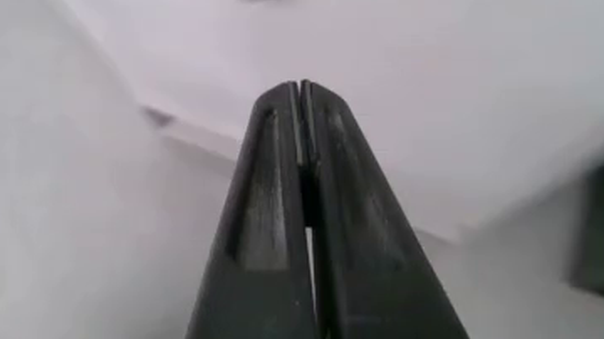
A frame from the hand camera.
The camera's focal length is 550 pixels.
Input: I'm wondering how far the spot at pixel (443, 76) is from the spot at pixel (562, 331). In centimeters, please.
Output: 65.8 cm
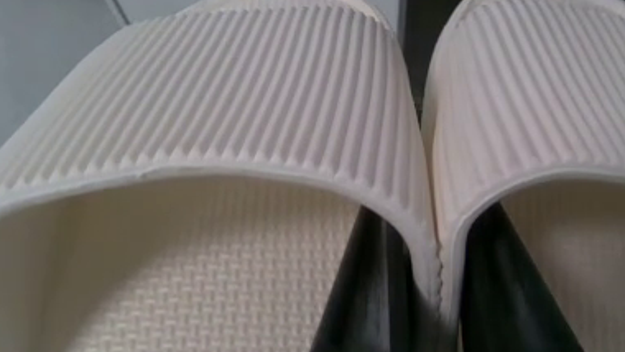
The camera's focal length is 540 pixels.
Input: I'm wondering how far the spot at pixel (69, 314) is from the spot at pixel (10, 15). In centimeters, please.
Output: 116.5 cm
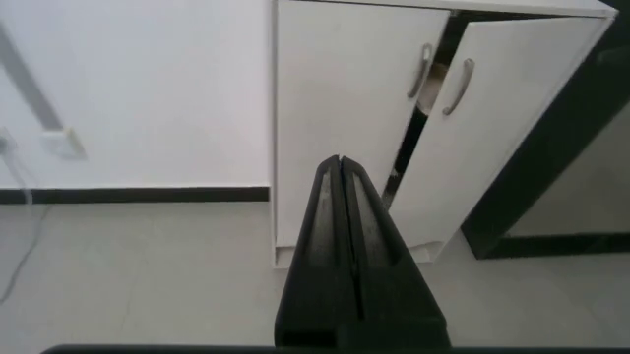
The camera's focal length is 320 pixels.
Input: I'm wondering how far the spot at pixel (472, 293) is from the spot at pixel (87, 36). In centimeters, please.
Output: 135.6 cm
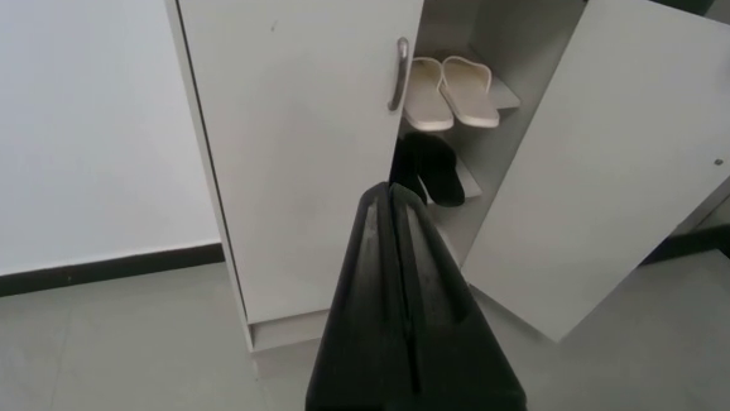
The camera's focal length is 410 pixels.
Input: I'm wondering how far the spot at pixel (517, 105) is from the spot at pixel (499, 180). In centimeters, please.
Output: 15.9 cm
